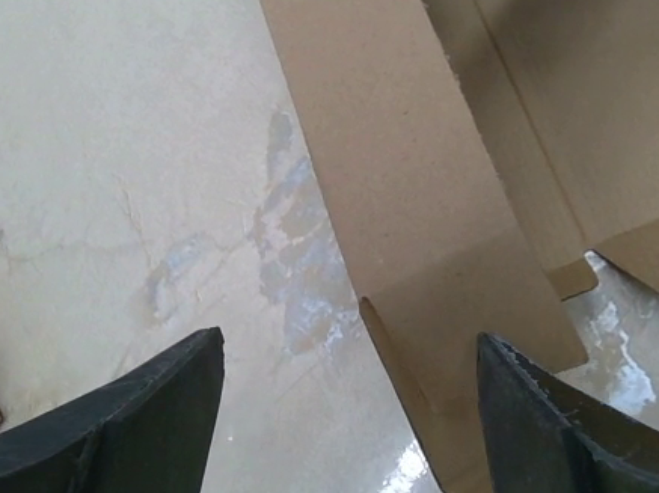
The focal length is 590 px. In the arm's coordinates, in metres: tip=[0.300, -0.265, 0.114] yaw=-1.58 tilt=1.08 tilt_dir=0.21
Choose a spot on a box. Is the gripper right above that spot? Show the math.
Box: pixel (606, 73)
Where the gripper would land: (452, 352)
Error right in the image ≈ 0.068 m
Error up in the image ≈ 0.110 m
Image right, in the arm's axes = (cos(yaw), sin(yaw)) = (cos(-1.58), sin(-1.58)) = (-0.009, -1.000)
Image up, in the arm's axes = (-sin(yaw), cos(yaw)) = (1.000, -0.009)
Move = error right × image right + error up × image up = 0.068 × (-0.009, -1.000) + 0.110 × (1.000, -0.009) = (0.109, -0.069) m
Target = tip + move = (0.300, -0.265) + (0.109, -0.069) = (0.409, -0.334) m
Distance to move = √(0.109² + (-0.069)²) = 0.129 m
Lined up (within 0.02 m)? 0.129 ≥ 0.02, so no
